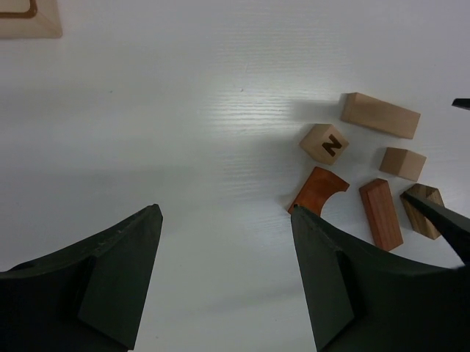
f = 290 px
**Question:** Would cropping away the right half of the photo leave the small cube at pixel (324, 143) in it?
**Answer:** no

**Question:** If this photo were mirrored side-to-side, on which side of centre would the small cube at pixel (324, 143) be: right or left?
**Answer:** left

